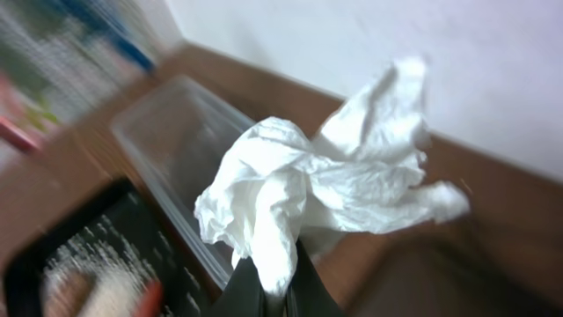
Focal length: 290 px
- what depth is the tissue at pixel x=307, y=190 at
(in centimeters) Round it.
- 10 centimeters.
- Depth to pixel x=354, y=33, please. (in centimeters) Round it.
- 36 centimeters.
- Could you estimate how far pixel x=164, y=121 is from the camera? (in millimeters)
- 446 millimeters.
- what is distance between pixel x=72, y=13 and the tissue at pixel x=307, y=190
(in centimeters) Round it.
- 70 centimeters.
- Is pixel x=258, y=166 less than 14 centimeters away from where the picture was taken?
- Yes.
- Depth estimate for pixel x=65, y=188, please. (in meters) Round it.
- 0.49 meters.
